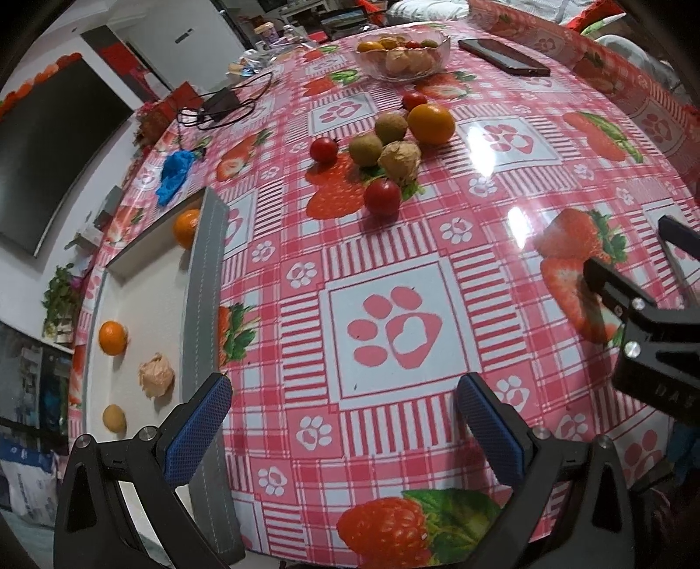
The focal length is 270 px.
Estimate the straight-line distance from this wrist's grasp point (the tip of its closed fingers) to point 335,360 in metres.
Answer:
0.007

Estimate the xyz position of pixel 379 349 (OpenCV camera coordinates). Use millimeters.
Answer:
(18, 25, 130)

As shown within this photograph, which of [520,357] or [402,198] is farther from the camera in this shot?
[402,198]

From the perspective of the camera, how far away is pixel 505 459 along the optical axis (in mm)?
60

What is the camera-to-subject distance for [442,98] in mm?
195

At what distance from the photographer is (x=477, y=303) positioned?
0.121 m

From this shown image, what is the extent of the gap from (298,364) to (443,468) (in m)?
0.092

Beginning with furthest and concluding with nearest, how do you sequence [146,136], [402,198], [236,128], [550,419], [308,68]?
1. [146,136]
2. [308,68]
3. [236,128]
4. [402,198]
5. [550,419]

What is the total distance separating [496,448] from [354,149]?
18.9 centimetres

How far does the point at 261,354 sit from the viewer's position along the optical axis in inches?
5.98

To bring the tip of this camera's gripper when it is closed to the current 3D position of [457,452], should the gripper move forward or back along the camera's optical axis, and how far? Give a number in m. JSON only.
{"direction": "back", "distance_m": 0.033}

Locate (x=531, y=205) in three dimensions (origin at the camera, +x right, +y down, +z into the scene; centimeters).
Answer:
(11.4, -5.7, 12.7)

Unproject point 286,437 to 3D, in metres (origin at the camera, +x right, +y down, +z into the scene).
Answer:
(-0.030, 0.073, 0.127)

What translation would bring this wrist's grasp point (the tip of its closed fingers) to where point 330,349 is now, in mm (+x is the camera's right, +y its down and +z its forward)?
(-7, -8, 8)

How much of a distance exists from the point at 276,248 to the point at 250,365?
0.080 metres

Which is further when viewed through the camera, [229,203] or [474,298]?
[229,203]

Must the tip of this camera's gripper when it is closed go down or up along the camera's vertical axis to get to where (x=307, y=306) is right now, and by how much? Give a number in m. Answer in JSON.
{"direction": "up", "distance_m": 0.030}

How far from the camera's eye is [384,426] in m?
0.114

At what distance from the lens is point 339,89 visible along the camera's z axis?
0.264 m

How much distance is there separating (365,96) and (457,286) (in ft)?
0.802

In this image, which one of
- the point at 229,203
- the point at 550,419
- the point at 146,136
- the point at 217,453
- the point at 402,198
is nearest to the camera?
the point at 550,419

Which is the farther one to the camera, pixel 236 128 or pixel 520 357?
pixel 236 128

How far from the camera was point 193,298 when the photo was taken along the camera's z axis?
15.2 centimetres

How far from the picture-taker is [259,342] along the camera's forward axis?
0.155 metres

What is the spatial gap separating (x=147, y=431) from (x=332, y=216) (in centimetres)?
16.0

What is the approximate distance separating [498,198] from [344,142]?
13.9 centimetres

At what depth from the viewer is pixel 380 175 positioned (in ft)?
0.577
